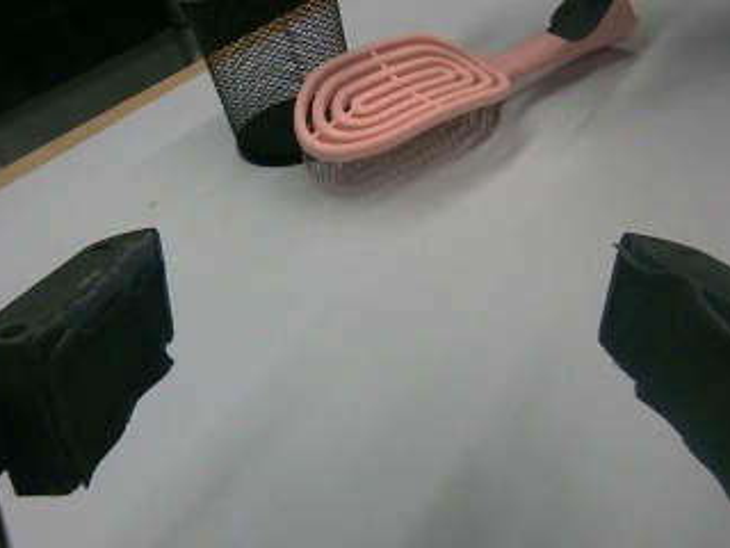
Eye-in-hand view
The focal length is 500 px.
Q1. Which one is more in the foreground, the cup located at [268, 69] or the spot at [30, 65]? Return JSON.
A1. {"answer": "cup located at [268, 69]"}

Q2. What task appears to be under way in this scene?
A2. The open gripper may be about to pick something up from the surface, although the exact task is not clear from the image.

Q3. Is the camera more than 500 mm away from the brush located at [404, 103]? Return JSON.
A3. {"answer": false}

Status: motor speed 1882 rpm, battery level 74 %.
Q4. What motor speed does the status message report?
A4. The reported motor speed is 1882 rpm.

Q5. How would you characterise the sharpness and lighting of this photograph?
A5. The photograph is somewhat soft and grainy, with dim, uneven lighting.

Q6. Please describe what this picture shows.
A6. The picture shows a pink hairbrush lying beside a black mesh holder on a white surface, with two dark gripper fingers in the foreground.

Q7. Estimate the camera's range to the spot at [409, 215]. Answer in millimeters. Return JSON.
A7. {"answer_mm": 239}

